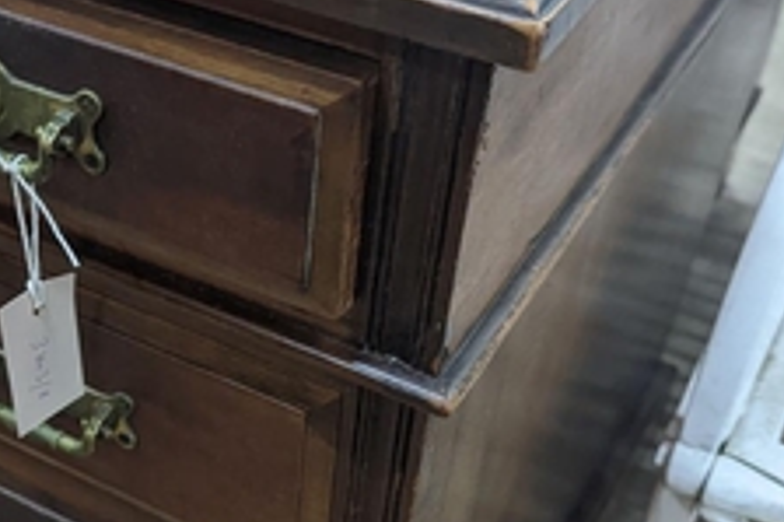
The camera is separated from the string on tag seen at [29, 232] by 73.8 centimeters.
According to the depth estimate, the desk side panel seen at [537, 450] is 104.1 centimeters from the camera.
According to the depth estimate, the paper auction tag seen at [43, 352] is 75.9 centimeters from the camera.
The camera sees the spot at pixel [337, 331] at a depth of 70.3 centimeters.
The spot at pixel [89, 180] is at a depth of 71.2 centimeters.
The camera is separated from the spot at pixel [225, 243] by 69.0 centimeters.
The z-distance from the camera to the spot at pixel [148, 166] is 68.8 centimeters.
